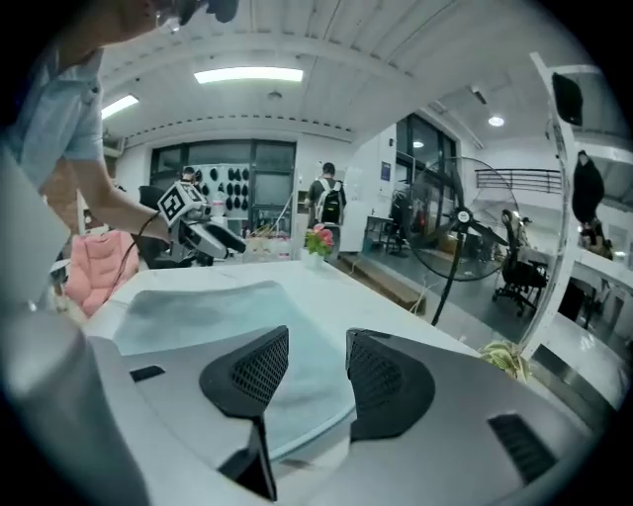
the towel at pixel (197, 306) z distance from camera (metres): 0.26
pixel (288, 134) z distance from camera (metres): 2.59
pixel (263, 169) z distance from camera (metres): 2.92
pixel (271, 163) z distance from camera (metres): 2.93
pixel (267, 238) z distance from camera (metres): 2.78
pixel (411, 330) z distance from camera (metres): 0.25
